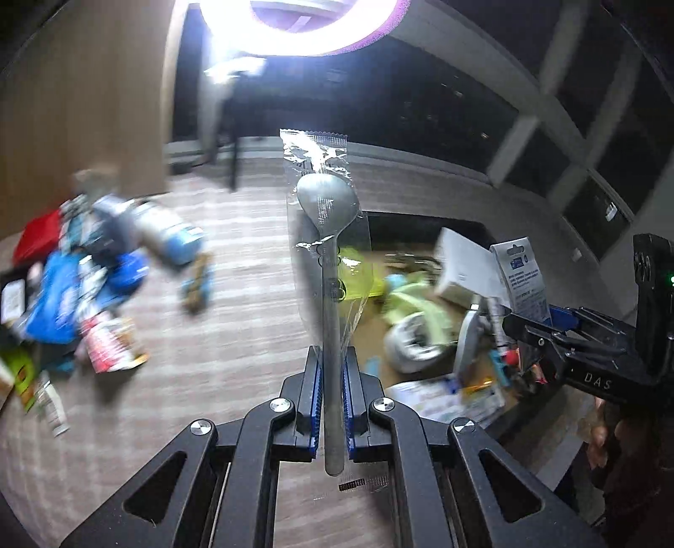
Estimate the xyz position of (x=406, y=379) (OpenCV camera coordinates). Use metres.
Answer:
(0.076, 0.100, 0.254)

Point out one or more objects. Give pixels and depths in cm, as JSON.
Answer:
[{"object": "grey spoon", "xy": [327, 202], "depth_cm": 12.7}, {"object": "container", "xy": [404, 223], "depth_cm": 38.5}]

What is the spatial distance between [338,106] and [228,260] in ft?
1.509

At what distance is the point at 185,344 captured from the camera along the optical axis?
22.6 centimetres

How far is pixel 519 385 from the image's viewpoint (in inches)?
11.46

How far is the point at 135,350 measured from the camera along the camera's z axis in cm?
20.2

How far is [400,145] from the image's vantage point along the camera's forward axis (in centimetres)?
66.2

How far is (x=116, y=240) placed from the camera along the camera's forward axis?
234 mm

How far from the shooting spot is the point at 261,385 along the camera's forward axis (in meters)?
0.225

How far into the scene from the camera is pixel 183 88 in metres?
0.317

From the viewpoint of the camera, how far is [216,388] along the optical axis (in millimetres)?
211

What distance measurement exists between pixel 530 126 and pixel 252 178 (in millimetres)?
1066

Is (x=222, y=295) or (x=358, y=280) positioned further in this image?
(x=222, y=295)

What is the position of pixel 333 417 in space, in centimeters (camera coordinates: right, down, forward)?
(0.0, 5.6, 10.0)

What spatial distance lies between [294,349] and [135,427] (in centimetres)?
18.7

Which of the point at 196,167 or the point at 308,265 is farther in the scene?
the point at 196,167

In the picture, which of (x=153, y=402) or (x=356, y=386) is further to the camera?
(x=153, y=402)

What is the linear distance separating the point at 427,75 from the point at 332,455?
770mm
